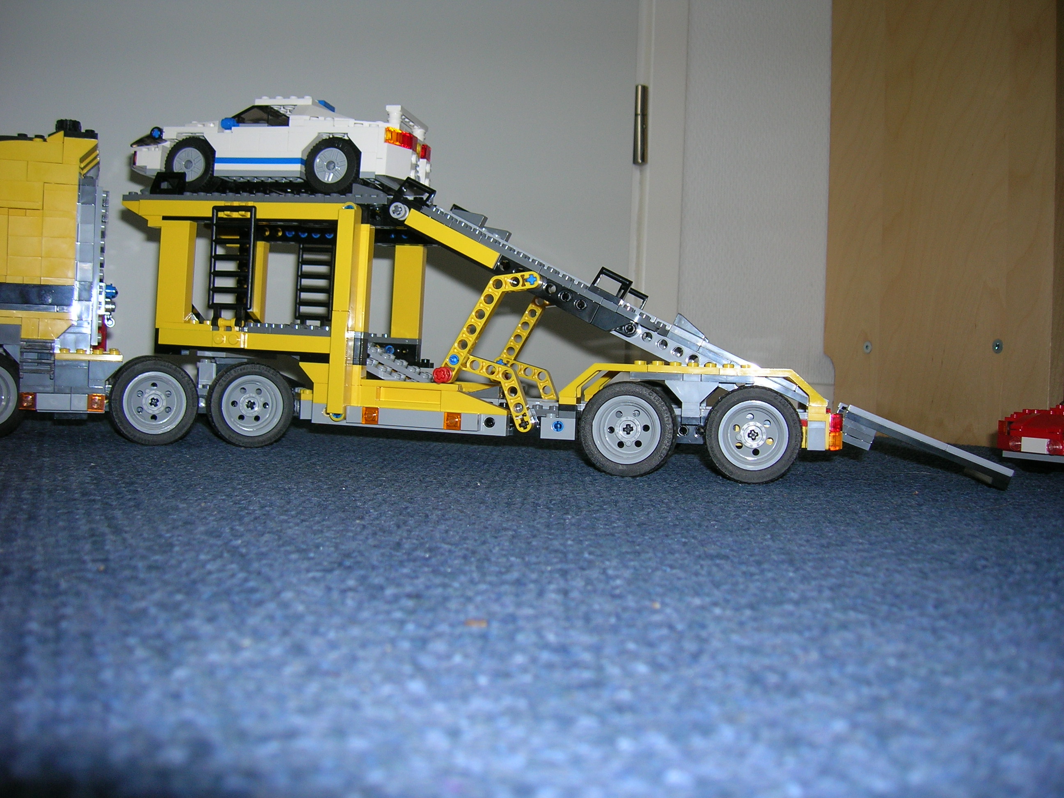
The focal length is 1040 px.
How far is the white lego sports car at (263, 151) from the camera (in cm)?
55.5
